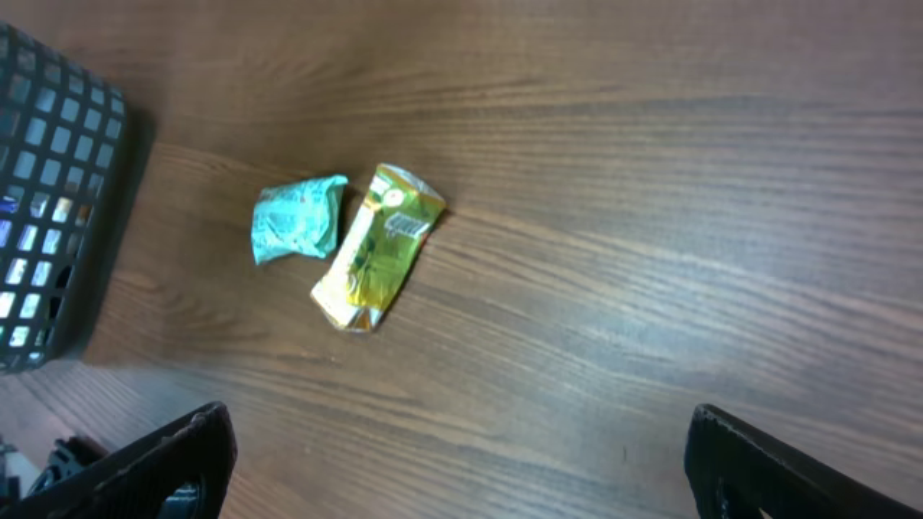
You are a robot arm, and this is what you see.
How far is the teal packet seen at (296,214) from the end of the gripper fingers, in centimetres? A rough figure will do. 37 cm
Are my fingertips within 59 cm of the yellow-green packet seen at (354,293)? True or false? true
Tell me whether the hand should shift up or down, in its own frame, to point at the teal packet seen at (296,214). down
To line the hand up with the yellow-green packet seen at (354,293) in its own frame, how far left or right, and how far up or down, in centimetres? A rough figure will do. 8 cm left / 11 cm down
